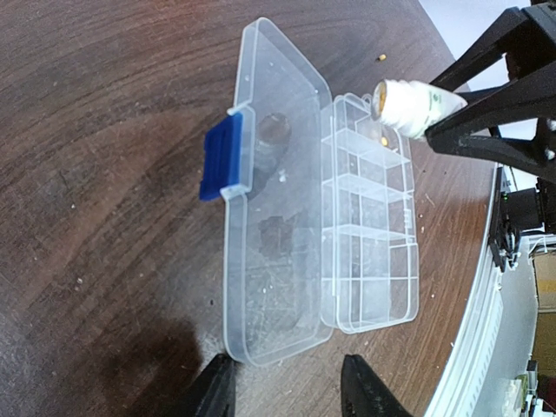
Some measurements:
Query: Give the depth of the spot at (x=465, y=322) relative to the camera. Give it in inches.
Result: Around 9.8 inches.
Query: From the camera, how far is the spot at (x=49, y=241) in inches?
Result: Around 3.0 inches.
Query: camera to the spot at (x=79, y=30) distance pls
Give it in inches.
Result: Around 3.4 inches.
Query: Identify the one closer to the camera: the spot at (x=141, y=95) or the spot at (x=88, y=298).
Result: The spot at (x=88, y=298).
